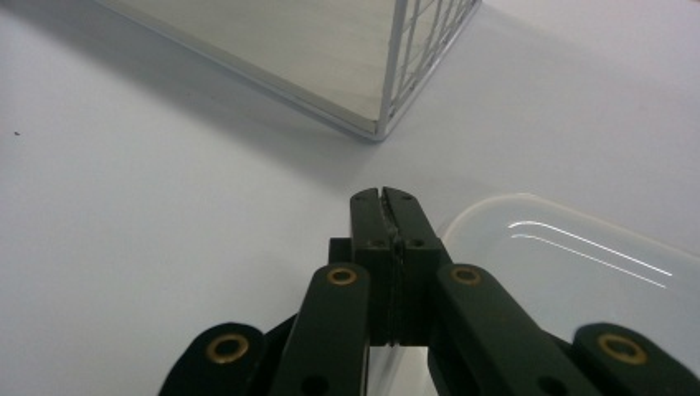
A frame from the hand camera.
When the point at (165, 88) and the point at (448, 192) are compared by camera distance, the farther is the point at (165, 88).
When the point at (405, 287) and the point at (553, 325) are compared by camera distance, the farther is the point at (553, 325).
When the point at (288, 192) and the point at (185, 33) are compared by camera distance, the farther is the point at (185, 33).
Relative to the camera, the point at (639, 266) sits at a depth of 170 mm.
